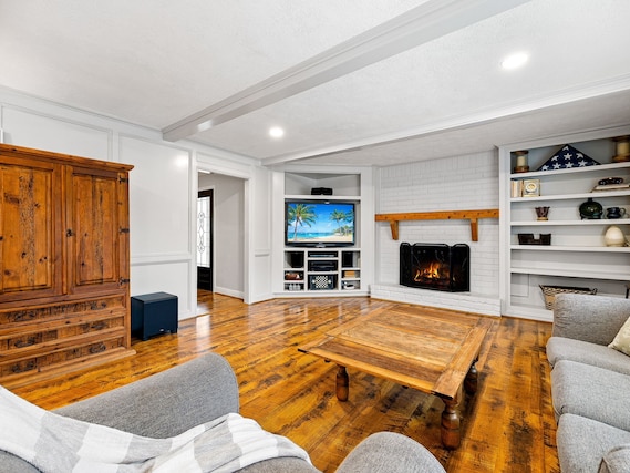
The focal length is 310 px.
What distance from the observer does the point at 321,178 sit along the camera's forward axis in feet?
21.0

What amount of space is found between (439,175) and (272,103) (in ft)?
10.8

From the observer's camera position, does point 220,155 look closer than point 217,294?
Yes

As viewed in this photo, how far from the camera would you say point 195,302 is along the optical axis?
4191mm

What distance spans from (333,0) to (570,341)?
2551 mm

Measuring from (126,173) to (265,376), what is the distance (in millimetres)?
2285

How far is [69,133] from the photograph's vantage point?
307cm

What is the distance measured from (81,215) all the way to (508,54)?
361 cm

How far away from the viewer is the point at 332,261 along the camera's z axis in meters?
5.56

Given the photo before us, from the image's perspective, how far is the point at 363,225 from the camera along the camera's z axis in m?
5.63

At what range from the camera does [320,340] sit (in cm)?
224

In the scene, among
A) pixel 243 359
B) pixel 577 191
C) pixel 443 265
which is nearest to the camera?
pixel 243 359

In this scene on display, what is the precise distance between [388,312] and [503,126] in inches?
99.9

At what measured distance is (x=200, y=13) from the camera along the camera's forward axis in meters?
1.80

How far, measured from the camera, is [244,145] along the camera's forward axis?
4.40m

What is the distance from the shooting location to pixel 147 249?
370 cm

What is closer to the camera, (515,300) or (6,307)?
(6,307)

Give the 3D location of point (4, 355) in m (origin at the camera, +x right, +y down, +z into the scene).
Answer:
(-2.35, 0.90, 2.27)

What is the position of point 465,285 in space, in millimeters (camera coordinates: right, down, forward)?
(2283, 743, 4883)

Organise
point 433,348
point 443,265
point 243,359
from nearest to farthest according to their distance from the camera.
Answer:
point 433,348 < point 243,359 < point 443,265

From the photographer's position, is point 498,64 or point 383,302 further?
point 383,302

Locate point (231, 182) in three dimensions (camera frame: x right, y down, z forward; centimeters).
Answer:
(-151, -98, 559)

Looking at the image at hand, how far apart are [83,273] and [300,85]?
2.46 m
